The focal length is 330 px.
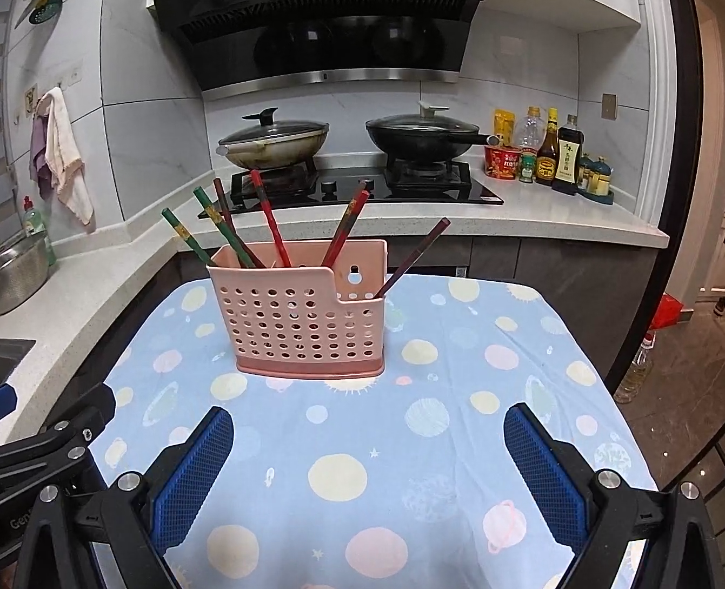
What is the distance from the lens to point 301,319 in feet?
1.118

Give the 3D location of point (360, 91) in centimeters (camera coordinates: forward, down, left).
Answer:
(102.2, -71.6, 1.1)

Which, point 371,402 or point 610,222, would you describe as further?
point 610,222

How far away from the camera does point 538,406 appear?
0.325 m

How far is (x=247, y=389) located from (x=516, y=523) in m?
0.319

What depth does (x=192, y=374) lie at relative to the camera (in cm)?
38.3

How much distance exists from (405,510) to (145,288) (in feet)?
1.983

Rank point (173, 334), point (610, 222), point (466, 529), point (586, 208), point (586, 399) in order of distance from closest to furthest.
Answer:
point (466, 529) → point (586, 399) → point (173, 334) → point (610, 222) → point (586, 208)

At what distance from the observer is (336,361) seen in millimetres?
374

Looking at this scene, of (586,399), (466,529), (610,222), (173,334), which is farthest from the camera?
(610,222)

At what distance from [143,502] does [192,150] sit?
1200 mm

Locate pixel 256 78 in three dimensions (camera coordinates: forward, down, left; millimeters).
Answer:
(923, -736, 358)

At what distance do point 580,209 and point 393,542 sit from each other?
3.036 ft

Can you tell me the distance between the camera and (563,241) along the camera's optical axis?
27.40 inches

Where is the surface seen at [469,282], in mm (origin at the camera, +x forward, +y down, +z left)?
(525, -22, -173)

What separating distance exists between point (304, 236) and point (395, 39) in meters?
0.722

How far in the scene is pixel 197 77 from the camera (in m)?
0.865

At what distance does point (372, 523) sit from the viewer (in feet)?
0.758

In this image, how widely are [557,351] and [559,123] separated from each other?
43.89 inches

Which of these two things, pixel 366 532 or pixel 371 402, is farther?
pixel 371 402

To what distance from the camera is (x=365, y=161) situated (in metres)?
1.137

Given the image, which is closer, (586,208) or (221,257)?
(221,257)

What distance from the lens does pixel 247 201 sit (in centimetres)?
82.1
